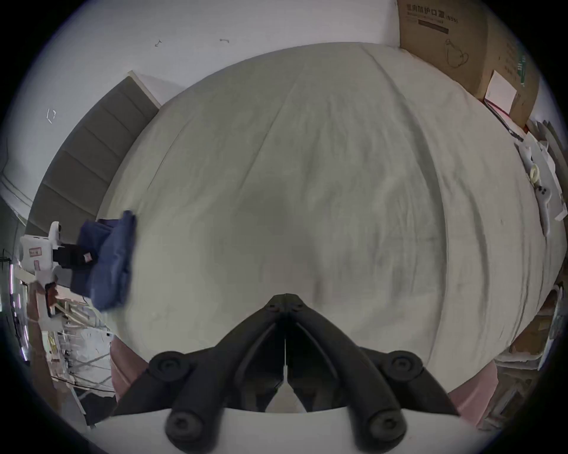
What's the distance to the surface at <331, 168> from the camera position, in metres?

0.169

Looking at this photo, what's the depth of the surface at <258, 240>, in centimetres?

16.2

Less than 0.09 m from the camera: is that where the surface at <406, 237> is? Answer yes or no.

no

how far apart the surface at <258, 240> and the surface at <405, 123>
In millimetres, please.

255

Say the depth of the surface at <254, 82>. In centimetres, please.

32.8

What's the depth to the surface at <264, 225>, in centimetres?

16.5

